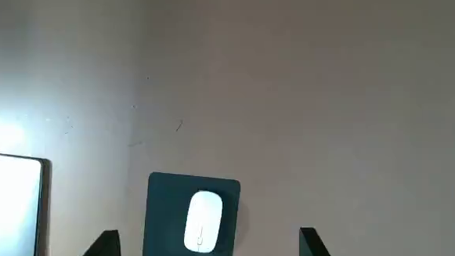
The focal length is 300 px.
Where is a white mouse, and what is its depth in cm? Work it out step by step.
Position in the image: (206, 204)
Edges: (198, 251), (208, 192)
Span in pixels = sqrt((208 - 198)^2 + (251 - 192)^2) = 60 px
Real span ≈ 10.6 cm
Distance from the camera = focal length * real span / span in pixels = 300 * 10.6 / 60 = 53.0 cm
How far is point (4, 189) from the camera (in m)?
0.528
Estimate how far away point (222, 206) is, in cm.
54.5
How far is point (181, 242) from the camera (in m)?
0.549
